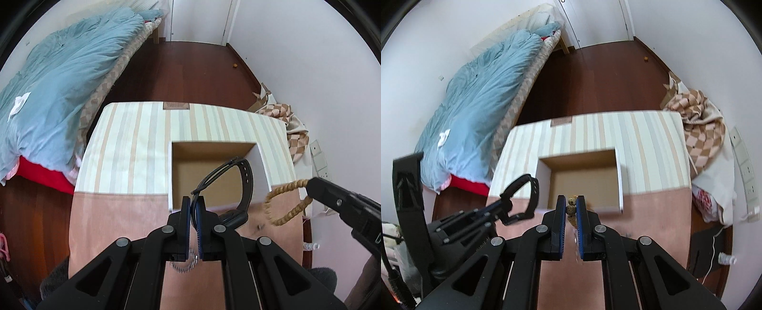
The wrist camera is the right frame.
<question>Tell me the distance from the viewpoint to pixel column 586, row 70.</question>
<answer>It's 137.1 cm away.</answer>
<question>Which is more close to camera, pixel column 577, row 210 or the box at column 584, row 176?</question>
<answer>Pixel column 577, row 210, by the look of it.</answer>
<question>Is pixel column 523, row 217 further back in the scene than pixel column 632, row 151?</question>
<answer>no</answer>
<question>Roughly how far is pixel column 586, row 70 from the box at column 584, row 176 in the actual scene?</question>
<answer>I'd say 146.8 cm.</answer>
